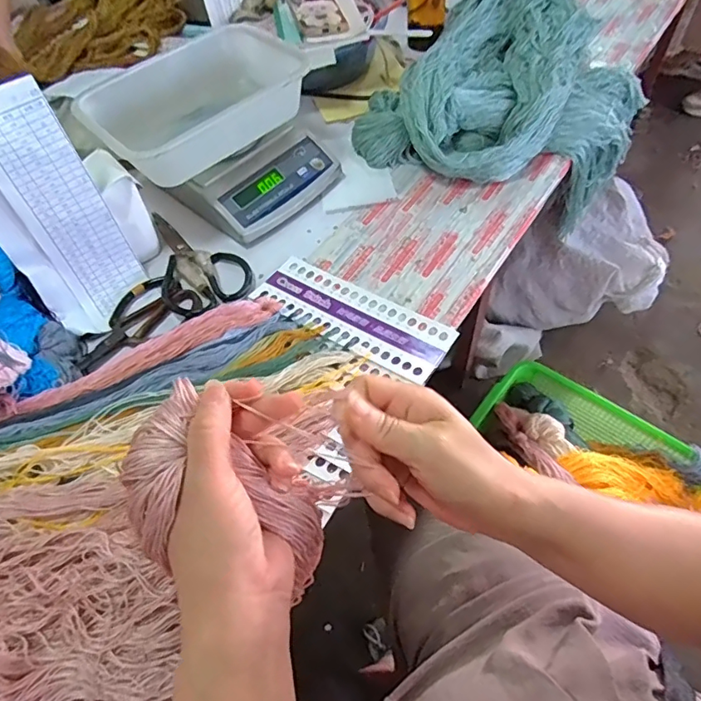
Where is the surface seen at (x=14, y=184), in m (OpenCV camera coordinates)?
(-0.354, -0.174, 0.541)

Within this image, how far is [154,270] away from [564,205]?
627mm

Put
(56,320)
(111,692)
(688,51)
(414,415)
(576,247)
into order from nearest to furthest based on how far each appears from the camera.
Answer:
(414,415) < (111,692) < (56,320) < (576,247) < (688,51)

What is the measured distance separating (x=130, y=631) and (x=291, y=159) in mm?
581

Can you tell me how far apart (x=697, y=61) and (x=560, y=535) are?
206.3 centimetres

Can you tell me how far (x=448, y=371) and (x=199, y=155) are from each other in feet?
2.48

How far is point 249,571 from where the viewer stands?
0.25 meters

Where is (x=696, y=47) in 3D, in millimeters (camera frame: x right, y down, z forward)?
(1132, -991, 1683)

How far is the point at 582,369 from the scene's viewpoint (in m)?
1.24

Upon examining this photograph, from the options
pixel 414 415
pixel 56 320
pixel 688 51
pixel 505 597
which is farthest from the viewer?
pixel 688 51

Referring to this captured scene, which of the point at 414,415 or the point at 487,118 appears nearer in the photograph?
the point at 414,415

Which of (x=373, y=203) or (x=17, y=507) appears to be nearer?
(x=17, y=507)

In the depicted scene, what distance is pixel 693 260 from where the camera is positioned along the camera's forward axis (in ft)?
4.63

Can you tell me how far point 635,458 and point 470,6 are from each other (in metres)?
0.89

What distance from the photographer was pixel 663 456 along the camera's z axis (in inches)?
39.75

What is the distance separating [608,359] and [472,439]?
1.10 meters

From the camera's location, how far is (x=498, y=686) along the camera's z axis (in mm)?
407

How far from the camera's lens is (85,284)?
0.64 m

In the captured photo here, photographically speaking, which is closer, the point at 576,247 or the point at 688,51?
the point at 576,247

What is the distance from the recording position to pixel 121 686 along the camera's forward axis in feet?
1.24

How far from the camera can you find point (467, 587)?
0.54 metres

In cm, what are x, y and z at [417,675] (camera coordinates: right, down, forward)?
(6.2, 30.0, 47.5)

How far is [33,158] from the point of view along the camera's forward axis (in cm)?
54.2
